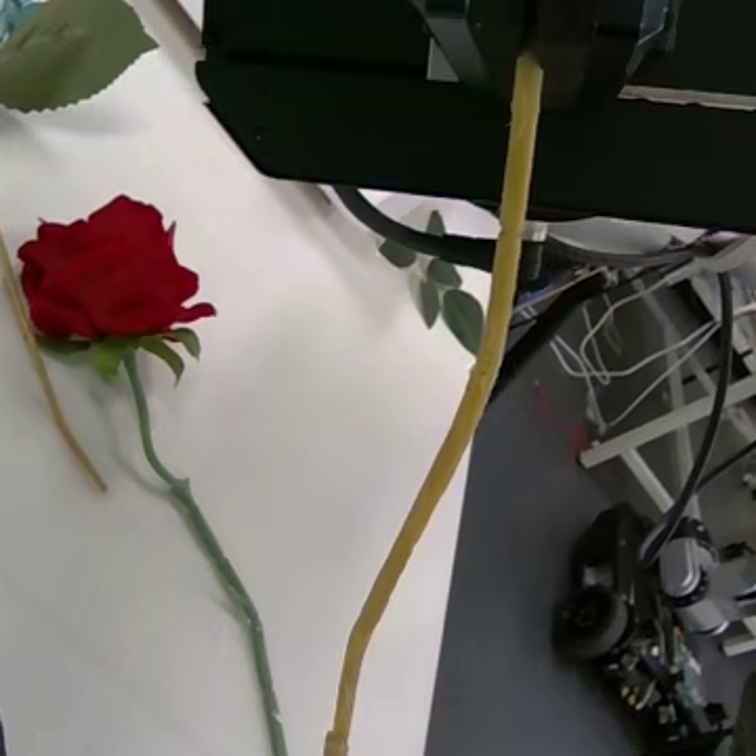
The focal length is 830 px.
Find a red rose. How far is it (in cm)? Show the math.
Location: (122, 269)
Edge pixels: (29, 303), (174, 254)
Apparent size = sqrt((174 - 29)^2 + (303 - 254)^2) = 153 px
Real size ≈ 6.8 cm
Distance = focal length * real size / apparent size = 830 * 6.8 / 153 = 36.9 cm
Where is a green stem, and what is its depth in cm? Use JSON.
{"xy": [181, 492], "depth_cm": 40.0}
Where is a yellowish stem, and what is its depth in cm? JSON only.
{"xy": [528, 76], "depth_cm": 9.6}
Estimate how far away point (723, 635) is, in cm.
292.0
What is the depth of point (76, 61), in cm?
44.0
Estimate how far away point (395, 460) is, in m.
0.573
